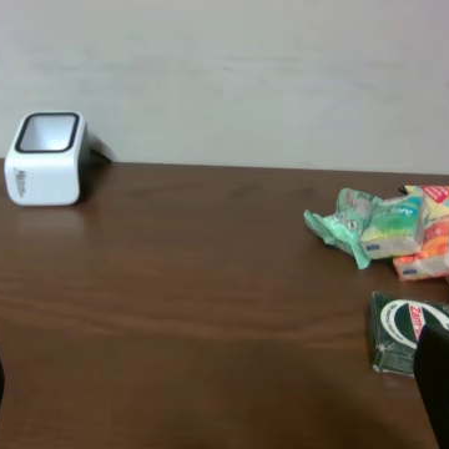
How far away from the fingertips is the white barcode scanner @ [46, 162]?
436mm
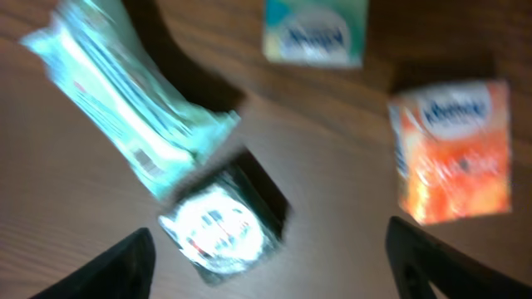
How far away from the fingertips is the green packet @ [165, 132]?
88mm
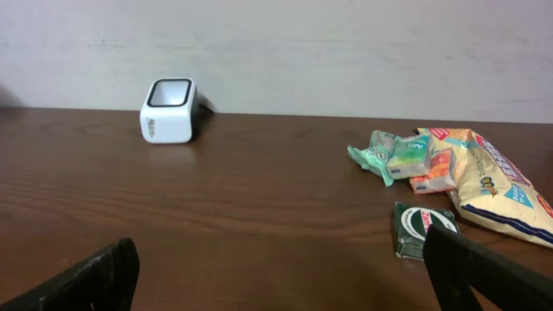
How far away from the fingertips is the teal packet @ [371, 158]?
356mm
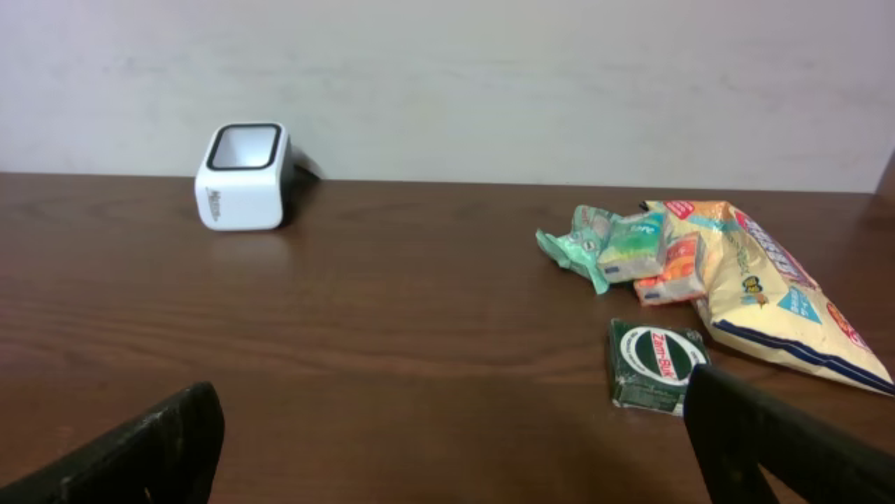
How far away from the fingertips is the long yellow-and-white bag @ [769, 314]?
312mm
